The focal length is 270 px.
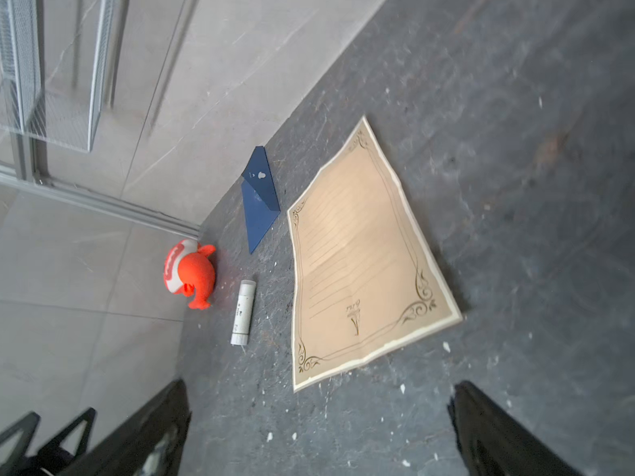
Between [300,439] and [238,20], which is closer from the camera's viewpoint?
[300,439]

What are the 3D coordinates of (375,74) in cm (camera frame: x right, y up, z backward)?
(7.9, 20.6, -36.3)

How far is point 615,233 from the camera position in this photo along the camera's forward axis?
0.491ft

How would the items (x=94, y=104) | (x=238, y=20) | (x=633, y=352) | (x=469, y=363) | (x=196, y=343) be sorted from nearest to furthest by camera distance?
1. (x=633, y=352)
2. (x=469, y=363)
3. (x=238, y=20)
4. (x=94, y=104)
5. (x=196, y=343)

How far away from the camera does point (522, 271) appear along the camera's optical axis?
179 mm

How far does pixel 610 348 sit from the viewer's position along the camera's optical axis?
0.460ft

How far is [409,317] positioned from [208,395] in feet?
1.470

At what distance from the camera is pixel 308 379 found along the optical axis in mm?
276

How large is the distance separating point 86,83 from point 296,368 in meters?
0.624

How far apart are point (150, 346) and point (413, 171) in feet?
2.705

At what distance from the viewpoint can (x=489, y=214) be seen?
0.672 ft

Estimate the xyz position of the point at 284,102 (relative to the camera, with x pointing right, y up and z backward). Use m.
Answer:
(-0.068, 0.261, -0.559)

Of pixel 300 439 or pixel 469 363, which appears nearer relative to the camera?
pixel 469 363

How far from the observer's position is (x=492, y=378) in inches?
6.95

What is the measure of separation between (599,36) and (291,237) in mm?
359

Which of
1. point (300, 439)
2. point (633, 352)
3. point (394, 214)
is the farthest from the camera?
point (300, 439)

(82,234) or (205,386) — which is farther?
(82,234)

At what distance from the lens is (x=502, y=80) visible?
223 mm

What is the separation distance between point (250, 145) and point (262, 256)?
0.989 feet

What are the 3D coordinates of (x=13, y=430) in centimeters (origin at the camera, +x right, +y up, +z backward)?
(-34.3, -20.4, -31.2)

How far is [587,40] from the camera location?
18.5cm

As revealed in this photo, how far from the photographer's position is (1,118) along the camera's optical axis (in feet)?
1.469

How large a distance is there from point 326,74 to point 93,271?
769mm
